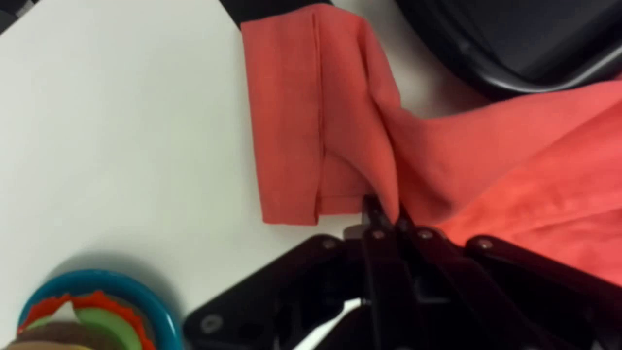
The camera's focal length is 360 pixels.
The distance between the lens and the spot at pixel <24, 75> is 20.8 cm.
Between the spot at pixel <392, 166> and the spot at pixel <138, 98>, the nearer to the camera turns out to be the spot at pixel <392, 166>.
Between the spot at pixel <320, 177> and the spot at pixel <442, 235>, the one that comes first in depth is the spot at pixel <442, 235>.
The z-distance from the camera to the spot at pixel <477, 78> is 17.0 cm.
